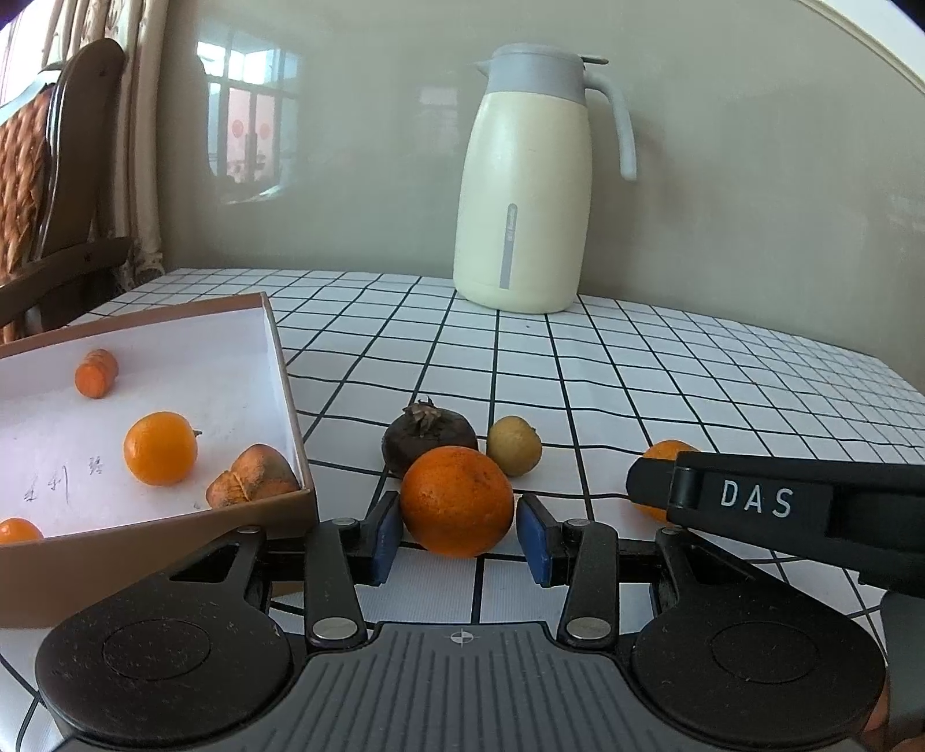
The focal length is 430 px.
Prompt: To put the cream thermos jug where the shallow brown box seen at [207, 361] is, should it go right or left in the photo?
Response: left

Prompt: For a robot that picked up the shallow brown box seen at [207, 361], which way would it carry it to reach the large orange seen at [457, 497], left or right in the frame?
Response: right

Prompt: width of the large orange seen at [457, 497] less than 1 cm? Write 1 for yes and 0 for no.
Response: 0

